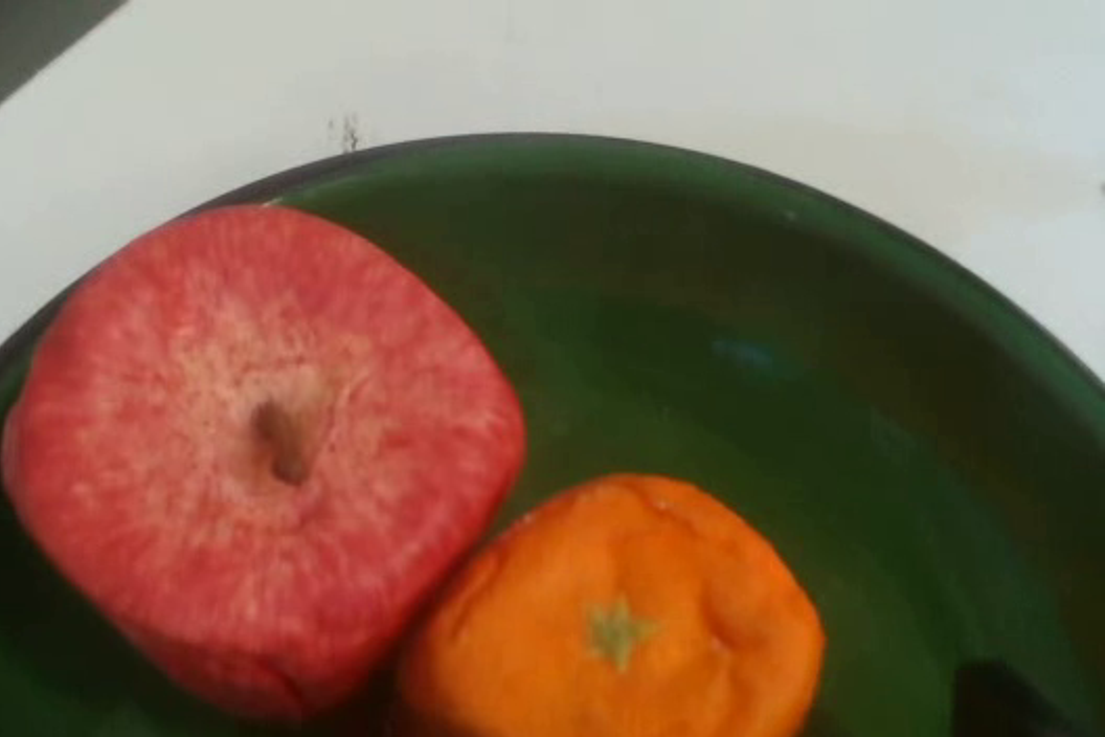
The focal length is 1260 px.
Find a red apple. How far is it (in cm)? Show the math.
Pixel: (266, 484)
Edge pixels: (72, 293), (429, 590)
Apparent size = √((429 − 72)² + (590 − 293)²) = 464 px
True size ≈ 6.5 cm
Distance = focal length × true size / apparent size = 1260 × 6.5 / 464 = 17.7 cm
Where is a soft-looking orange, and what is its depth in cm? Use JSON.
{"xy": [612, 679], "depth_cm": 16.8}
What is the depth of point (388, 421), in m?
0.176
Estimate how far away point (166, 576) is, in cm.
16.4
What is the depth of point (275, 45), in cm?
27.1
